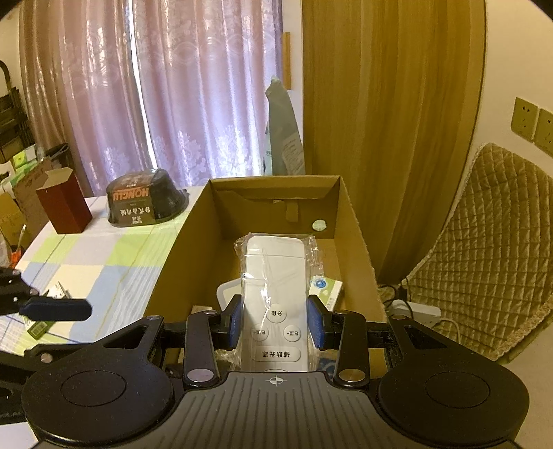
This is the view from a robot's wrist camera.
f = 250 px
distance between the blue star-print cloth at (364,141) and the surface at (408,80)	Not in this picture.
the surface at (470,268) range from camera	508 mm.
the surface at (149,391) distance from the tablecloth at (104,263)	502 mm.
depth to the red box	457 mm.
the cardboard box at (359,249) depth estimate	272 mm.
